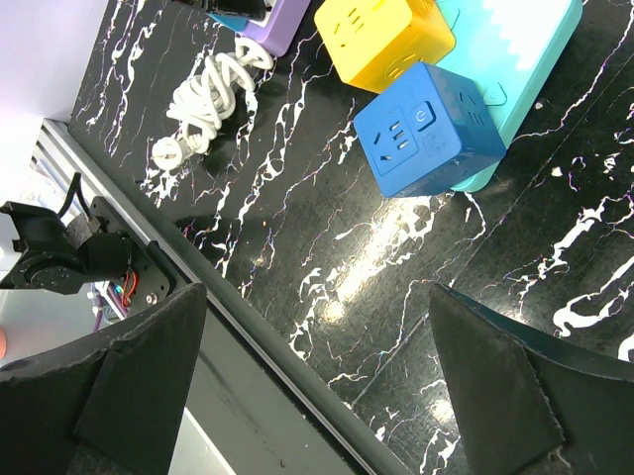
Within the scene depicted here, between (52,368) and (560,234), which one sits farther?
(560,234)

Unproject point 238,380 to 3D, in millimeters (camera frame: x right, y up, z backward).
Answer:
(-89, -149, -415)

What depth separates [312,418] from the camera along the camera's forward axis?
374mm

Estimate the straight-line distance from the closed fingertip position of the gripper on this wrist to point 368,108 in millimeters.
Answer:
141

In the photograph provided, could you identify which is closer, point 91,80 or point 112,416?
point 112,416

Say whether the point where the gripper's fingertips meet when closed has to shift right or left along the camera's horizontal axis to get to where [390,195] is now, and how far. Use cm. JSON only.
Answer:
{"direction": "right", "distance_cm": 4.4}

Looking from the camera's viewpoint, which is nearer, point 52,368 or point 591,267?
point 52,368

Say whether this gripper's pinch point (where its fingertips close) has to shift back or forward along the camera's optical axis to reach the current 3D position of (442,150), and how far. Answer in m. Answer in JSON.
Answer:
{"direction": "forward", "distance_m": 0.058}

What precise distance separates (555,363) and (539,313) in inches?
8.99

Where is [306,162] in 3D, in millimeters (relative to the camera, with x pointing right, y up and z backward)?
(-14, 75, -370)

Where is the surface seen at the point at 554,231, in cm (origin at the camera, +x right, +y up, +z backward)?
(16.1, 0.7, -26.6)

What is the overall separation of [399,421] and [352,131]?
0.254 m

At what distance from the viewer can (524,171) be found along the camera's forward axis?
0.275 metres

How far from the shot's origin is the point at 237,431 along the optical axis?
16.38 inches

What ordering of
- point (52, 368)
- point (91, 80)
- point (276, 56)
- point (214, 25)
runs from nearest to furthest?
1. point (52, 368)
2. point (276, 56)
3. point (214, 25)
4. point (91, 80)

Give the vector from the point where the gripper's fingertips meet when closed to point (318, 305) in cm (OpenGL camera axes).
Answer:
(-0.1, -4.0, -21.7)

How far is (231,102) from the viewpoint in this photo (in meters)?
0.396

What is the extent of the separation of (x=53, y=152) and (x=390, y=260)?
58.7cm

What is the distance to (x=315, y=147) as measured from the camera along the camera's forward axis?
14.35 inches

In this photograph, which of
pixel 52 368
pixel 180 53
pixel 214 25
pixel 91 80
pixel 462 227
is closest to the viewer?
pixel 52 368

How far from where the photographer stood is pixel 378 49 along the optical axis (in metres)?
0.233

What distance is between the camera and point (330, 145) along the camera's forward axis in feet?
1.168

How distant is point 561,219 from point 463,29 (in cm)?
14.5

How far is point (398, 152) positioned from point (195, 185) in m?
0.293

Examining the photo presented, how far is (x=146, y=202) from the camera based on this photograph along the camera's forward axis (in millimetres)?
500

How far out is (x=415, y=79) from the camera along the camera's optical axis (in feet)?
0.702

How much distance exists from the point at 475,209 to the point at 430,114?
0.112 metres
